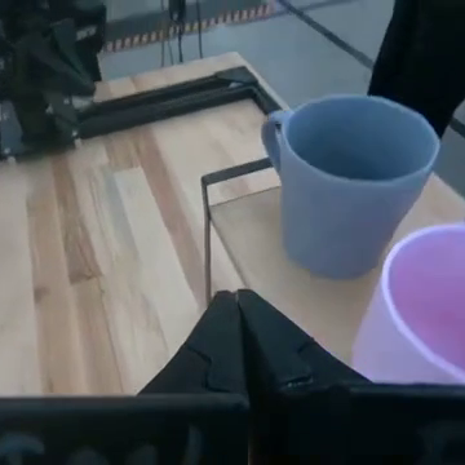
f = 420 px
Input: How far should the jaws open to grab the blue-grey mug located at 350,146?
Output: 0.086 m.
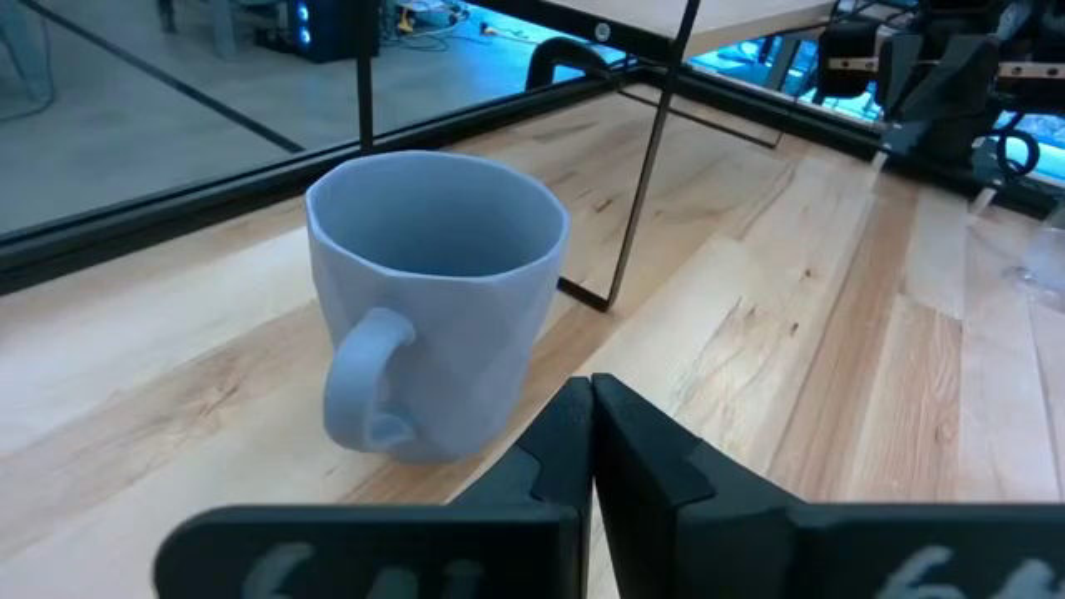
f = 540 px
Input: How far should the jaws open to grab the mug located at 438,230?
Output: 0.073 m.
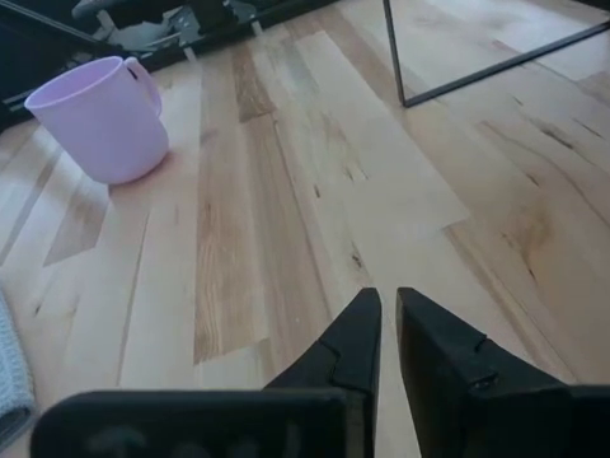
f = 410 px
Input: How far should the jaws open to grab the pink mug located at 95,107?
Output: 0.112 m.
